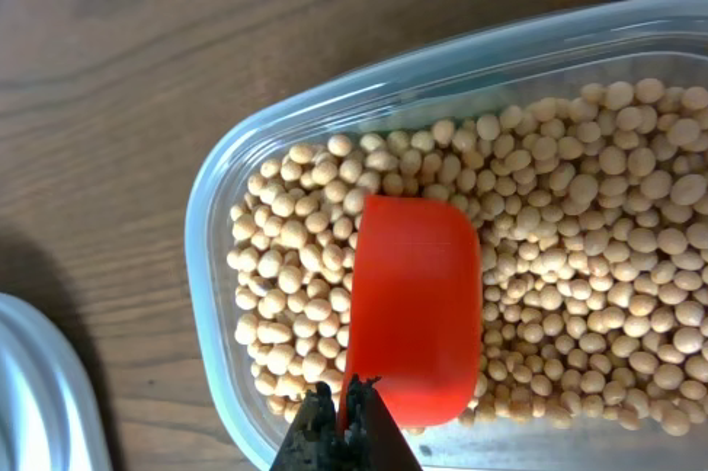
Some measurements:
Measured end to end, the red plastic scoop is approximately 0.056 m.
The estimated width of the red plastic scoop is 0.031 m.
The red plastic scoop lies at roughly 0.109 m from the camera.
